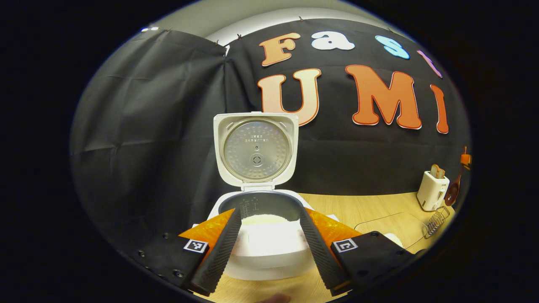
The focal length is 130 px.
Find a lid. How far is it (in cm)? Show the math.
Pixel: (255, 136)
Edges: (215, 151), (296, 151)
Size in pixels = 296 − 215 = 81 px
True size ≈ 24.0 cm
Distance from the camera = focal length × true size / size in pixels = 130 × 24.0 / 81 = 38.5 cm
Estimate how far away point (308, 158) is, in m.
0.608
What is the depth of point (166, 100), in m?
0.498
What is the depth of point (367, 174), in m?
0.485
